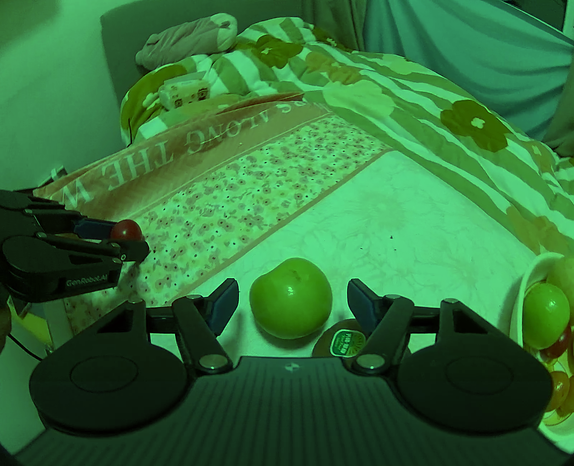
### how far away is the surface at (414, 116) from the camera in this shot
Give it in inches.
28.4

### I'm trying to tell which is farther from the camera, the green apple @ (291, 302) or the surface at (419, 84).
surface at (419, 84)

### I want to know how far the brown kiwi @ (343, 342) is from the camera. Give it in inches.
5.5

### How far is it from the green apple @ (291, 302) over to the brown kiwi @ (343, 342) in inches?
1.5

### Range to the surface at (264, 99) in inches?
13.9

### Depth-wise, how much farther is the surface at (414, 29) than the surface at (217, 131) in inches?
29.0

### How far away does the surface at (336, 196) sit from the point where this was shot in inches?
10.4

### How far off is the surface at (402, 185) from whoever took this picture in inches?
10.9

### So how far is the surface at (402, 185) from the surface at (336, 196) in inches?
3.2

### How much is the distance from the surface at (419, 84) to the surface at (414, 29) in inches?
21.6

